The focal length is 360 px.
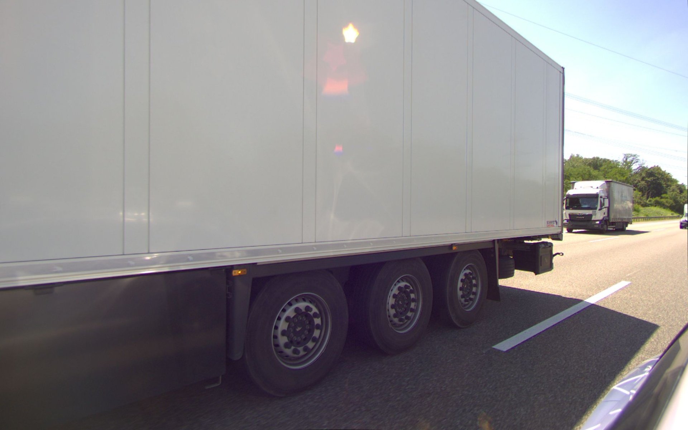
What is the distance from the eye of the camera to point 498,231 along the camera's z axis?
15.8 feet

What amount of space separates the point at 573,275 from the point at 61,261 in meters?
9.25

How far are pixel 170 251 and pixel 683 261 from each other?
13.9 m

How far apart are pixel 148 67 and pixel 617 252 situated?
607 inches

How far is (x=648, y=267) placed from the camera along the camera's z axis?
9.30 metres

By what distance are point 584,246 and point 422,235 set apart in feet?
48.0

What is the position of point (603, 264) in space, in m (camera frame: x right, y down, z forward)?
(7.17, 1.41, 9.67)

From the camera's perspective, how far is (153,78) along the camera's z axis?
207 cm

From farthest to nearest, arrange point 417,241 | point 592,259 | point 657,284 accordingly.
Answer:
point 592,259
point 657,284
point 417,241

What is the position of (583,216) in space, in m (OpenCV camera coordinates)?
(17.26, 0.42, 25.15)

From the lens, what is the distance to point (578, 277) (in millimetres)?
7890

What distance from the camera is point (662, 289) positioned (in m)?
6.74

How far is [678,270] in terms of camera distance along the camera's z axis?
8.88 m

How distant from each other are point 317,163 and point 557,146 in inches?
206

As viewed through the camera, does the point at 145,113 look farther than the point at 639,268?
No

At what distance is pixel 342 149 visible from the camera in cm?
306

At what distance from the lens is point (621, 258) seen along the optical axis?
36.4 ft

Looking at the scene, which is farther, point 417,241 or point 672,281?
point 672,281

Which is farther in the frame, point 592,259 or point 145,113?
point 592,259

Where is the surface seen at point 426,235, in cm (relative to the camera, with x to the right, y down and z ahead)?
(89, 24, 362)

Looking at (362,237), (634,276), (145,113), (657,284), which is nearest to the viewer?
(145,113)

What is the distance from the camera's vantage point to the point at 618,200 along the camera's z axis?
25.7m

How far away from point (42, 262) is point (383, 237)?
2.46 meters
